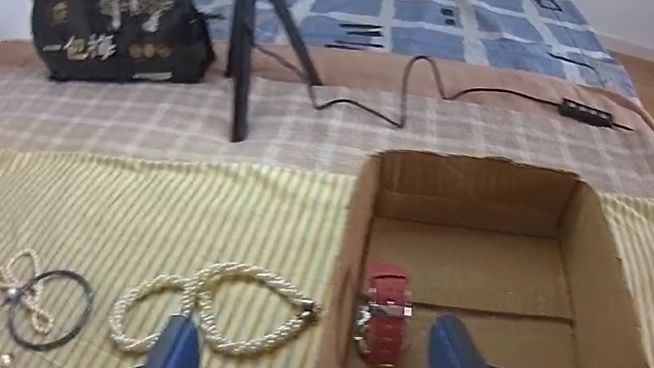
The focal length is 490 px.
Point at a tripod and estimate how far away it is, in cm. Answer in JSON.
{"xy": [238, 42], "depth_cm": 45.2}
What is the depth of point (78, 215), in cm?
38.3
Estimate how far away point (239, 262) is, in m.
0.349
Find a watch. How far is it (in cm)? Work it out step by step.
Position in the image: (388, 300)
Edge pixels: (375, 365), (394, 264)
Apparent size = sqrt((394 - 375)^2 + (365 - 264)^2) = 103 px
Actual size ≈ 5.7 cm
Depth = focal length * actual size / apparent size = 490 * 5.7 / 103 = 27.1 cm
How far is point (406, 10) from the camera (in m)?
0.796
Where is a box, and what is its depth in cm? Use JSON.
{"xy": [506, 246], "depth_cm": 34.7}
